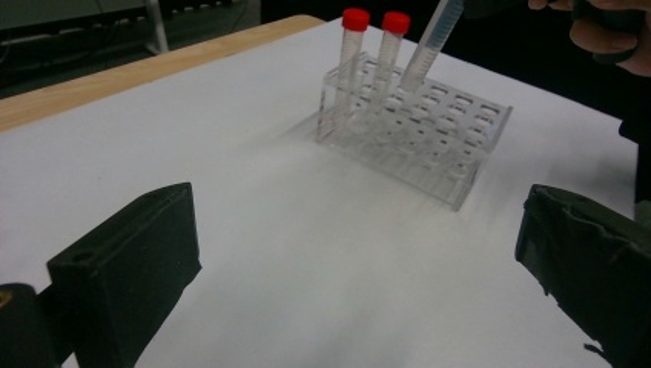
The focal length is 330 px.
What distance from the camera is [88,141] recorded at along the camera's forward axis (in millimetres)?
305

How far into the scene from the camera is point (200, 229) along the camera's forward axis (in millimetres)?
251

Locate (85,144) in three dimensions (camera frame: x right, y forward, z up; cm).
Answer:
(-21.9, 30.2, 3.6)

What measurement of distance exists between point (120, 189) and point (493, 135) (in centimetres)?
30.4

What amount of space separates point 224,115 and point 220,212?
0.449ft

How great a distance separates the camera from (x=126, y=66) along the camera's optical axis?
1.469 ft

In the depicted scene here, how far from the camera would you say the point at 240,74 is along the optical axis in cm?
42.9

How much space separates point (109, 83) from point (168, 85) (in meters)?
0.09

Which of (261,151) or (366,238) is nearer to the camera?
(366,238)

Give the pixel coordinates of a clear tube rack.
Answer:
[429, 144]

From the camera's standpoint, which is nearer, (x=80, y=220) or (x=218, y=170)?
(x=80, y=220)

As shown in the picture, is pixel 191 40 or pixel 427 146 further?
pixel 191 40

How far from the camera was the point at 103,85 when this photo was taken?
40.9 centimetres

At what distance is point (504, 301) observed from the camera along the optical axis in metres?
0.24

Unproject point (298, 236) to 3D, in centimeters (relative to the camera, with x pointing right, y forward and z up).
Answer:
(-2.1, 25.8, -4.0)

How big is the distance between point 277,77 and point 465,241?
0.30 meters

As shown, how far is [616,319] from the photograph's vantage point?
0.203 feet

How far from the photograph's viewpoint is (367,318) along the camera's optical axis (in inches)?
8.54
